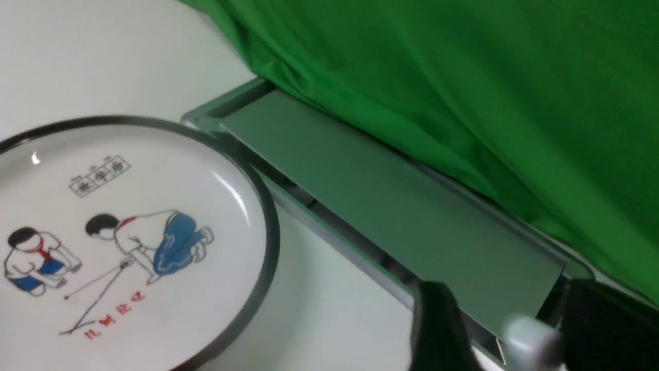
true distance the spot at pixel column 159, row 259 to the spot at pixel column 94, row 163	92 millimeters
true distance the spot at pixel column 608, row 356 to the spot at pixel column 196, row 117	340 millimeters
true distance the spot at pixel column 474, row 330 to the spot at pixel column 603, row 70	180 millimeters
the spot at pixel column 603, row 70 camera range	290 millimeters
